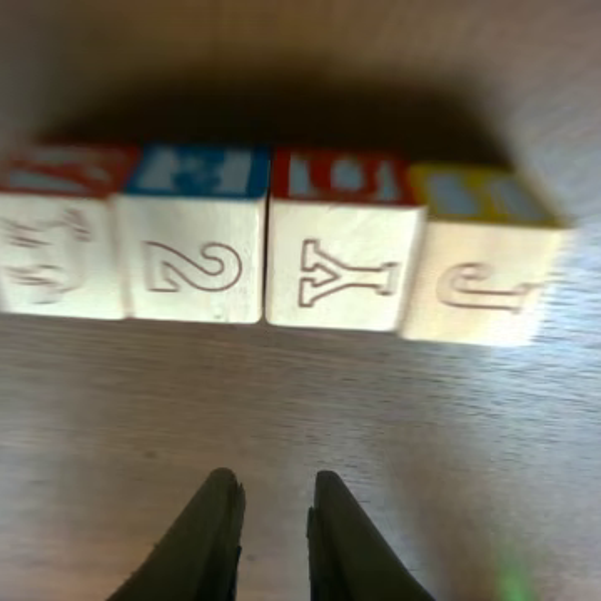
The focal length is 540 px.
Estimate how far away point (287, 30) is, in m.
0.115
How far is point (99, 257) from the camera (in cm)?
11.3
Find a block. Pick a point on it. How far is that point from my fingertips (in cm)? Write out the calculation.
Where the fingertips would meet: pixel (271, 497), depth ≈ 9.5 cm
Block: pixel (189, 207), depth ≈ 10.5 cm
Forward = object depth - fingertip depth = 10.5 - 9.5 = 1.0 cm
Right of the fingertips ≈ -1.6 cm
Down from the fingertips ≈ -5.2 cm
Straight-line distance = √(forward² + right² + down²) = √(1.0² + (-1.6)² + (-5.2)²) = 5.5 cm
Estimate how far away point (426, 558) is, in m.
0.229
